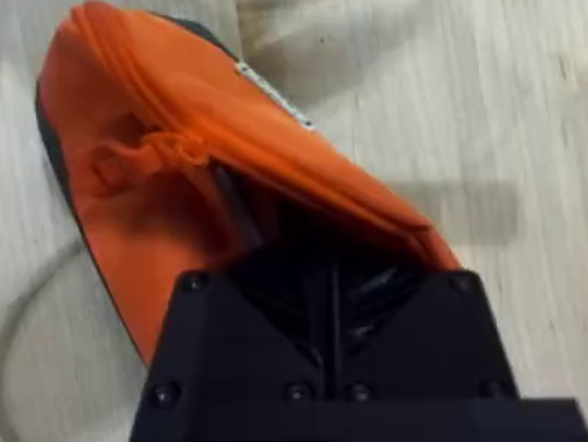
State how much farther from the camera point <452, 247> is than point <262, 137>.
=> The camera's distance to point <452, 247> is greater than its distance to point <262, 137> by 7.6 cm.
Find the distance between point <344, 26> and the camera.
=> Looking through the camera, point <344, 26> is about 24.2 cm away.
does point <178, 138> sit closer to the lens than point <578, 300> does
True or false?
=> True.
